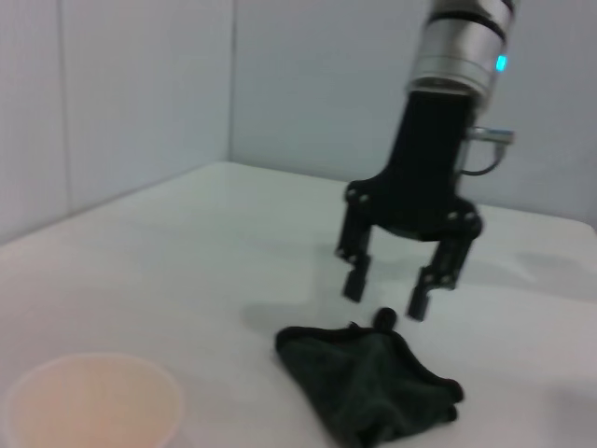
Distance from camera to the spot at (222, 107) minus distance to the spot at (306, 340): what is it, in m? ~0.515 m
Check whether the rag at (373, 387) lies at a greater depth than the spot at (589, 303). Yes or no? No
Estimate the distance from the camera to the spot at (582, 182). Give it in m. ~0.808 m
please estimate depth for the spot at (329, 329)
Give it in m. ~0.443 m
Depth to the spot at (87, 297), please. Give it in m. ~0.477 m
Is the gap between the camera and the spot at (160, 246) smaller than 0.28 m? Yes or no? No
